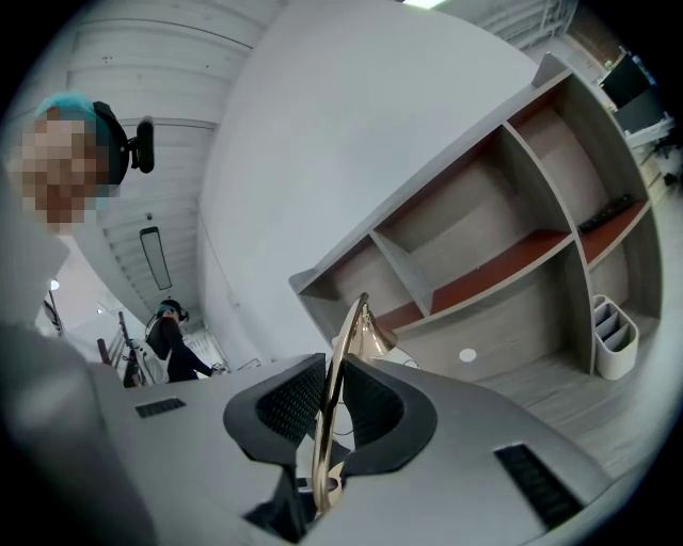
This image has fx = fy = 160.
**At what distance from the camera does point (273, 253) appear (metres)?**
0.695 metres

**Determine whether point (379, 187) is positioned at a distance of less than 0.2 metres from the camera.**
no

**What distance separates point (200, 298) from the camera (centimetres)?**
215.9 centimetres

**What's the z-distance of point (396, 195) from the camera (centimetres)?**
36.6 centimetres

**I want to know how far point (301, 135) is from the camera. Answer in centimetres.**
46.1 centimetres

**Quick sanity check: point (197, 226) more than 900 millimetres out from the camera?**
yes

